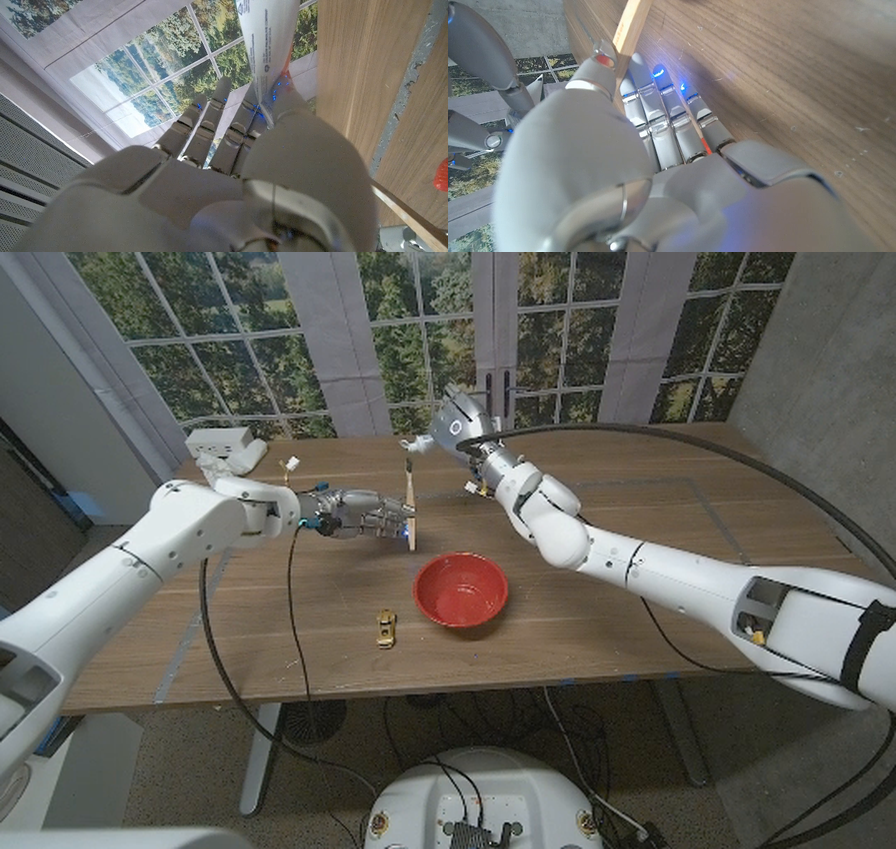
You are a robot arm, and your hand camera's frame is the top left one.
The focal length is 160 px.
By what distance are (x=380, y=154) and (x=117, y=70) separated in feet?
2.185

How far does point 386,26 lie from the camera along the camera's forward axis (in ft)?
0.764

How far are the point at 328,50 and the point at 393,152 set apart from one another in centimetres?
25.2

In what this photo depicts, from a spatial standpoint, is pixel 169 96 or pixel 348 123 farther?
pixel 169 96

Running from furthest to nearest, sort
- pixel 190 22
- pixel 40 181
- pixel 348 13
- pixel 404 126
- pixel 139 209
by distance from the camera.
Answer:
1. pixel 40 181
2. pixel 190 22
3. pixel 348 13
4. pixel 404 126
5. pixel 139 209

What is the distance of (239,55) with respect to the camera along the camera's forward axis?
438 mm

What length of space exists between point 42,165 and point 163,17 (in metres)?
1.264

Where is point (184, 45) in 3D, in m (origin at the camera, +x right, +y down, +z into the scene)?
(-0.111, -0.210, 0.413)

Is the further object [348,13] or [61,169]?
[61,169]

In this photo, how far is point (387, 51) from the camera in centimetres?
24.3

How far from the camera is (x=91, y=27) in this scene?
380 mm

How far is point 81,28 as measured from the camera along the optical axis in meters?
0.379

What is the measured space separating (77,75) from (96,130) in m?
0.184

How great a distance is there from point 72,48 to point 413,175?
0.769m

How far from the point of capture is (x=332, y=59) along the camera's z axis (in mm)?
386

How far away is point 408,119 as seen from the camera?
243 millimetres

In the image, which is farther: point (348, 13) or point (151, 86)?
point (151, 86)

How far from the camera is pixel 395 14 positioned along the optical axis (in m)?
0.217

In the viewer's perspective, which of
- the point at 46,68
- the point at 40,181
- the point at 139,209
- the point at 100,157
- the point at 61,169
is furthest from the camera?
the point at 61,169

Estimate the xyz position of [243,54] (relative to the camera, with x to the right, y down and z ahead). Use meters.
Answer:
(0.046, -0.198, 0.436)

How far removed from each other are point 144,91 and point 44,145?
1.073 m

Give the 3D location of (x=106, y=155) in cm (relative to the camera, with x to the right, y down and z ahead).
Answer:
(-46.9, 8.8, 61.4)

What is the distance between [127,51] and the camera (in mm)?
414
